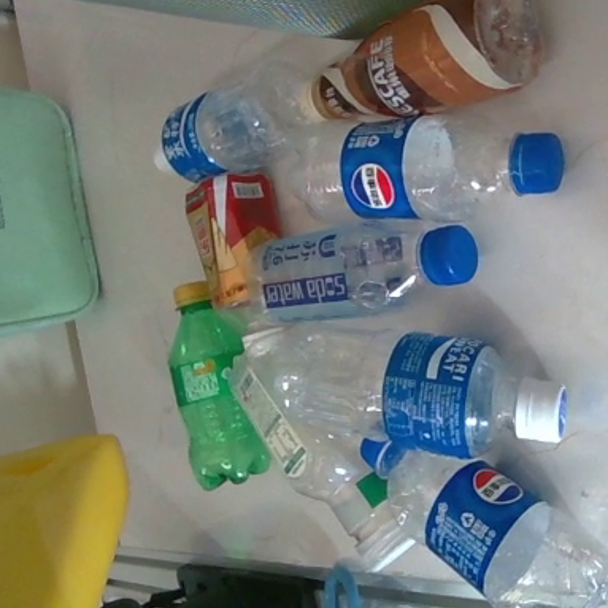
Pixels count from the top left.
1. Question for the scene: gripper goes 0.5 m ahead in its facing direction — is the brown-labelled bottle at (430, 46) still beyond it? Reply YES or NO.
NO
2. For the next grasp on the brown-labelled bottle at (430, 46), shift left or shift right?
That's right.
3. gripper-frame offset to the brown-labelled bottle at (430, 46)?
Move the gripper 0.021 m to the right, 0.023 m up and 0.242 m forward.
